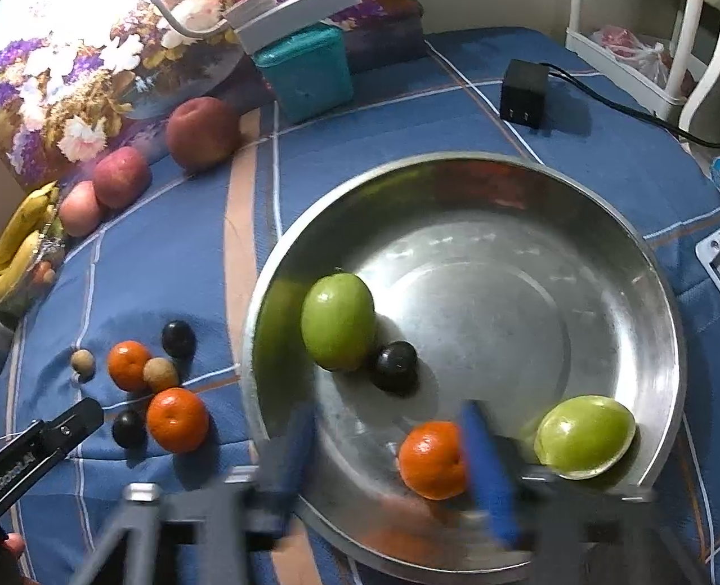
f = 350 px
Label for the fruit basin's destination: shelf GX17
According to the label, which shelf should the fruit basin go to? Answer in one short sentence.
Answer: The fruit basin should go to shelf GX17.
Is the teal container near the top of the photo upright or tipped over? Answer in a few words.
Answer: It is upright.
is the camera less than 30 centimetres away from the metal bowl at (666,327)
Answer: Yep
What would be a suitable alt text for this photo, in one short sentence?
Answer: A robot gripper reaches over a metal basin of fruit on a blue cloth with white and tan stripes.
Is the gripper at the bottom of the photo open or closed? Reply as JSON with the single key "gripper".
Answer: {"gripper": "open"}
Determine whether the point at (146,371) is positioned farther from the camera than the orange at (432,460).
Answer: Yep
